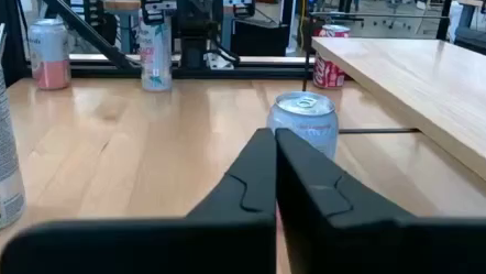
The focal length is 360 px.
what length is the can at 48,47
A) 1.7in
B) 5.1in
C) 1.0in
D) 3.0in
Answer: B) 5.1in
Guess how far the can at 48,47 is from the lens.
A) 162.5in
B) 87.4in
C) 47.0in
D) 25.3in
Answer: D) 25.3in
